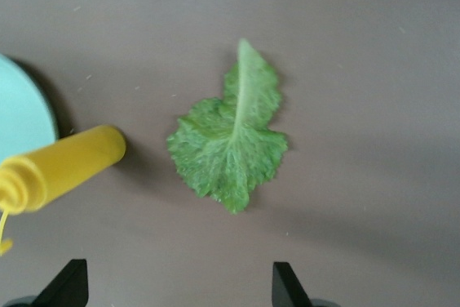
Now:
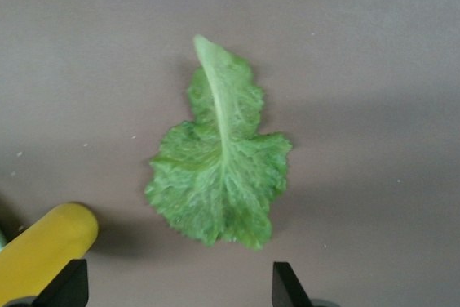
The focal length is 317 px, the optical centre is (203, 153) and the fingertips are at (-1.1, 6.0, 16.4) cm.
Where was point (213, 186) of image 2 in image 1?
[217, 154]
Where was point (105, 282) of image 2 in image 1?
[116, 193]
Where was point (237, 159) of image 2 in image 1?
[242, 141]
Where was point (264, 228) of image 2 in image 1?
[242, 199]
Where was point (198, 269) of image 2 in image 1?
[186, 211]
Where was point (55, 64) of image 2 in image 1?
[135, 18]
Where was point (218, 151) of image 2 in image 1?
[231, 130]
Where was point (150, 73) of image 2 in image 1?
[202, 51]
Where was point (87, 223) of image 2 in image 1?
[119, 145]
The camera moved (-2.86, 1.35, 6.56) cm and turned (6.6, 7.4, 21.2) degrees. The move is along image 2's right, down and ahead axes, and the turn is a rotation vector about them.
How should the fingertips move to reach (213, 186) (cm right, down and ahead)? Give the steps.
Same point in image 1: (217, 154)
Lens distortion: small
With the camera's turn undone = (217, 154) rotated by (-6.6, -7.4, -21.2) degrees = (183, 192)
Parallax in x = 183 − 213 = -30 px
Pixels from centre = 183 − 203 = -20 px
Depth = (focal length × move right − pixels from centre × move ahead) / parallax = (317 × (-2.86) − (-20) × 6.56) / (-30) = (-906.62 − (-131.2)) / (-30) = -775.42 / (-30) = 25.8 cm
Right of the camera = (x − centre x) × depth / focal length = (213 − 203) × 25.8 / 317 = 0.8 cm
Down from the camera = (y − centre y) × depth / focal length = (186 − 153) × 25.8 / 317 = 2.7 cm
Offset = (right, down, depth) − fingertips = (0.8, 2.7, 25.8) − (-1.1, 6.0, 16.4) = (1.9, -3.3, 9.4) cm
Would the fingertips close on that exact spot? no
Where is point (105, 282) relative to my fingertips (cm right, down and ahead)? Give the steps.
Same point in image 1: (116, 193)
Lens distortion: small, but the parallax is too slight for a reliable depth
Depth ≈ 30.4 cm
Right of the camera ≈ -9.5 cm
Down from the camera ≈ 12.5 cm
Offset = (right, down, depth) − fingertips = (-9.5, 12.5, 30.4) − (-1.1, 6.0, 16.4) = (-8.4, 6.5, 14.0) cm
Would the fingertips close on that exact spot? no
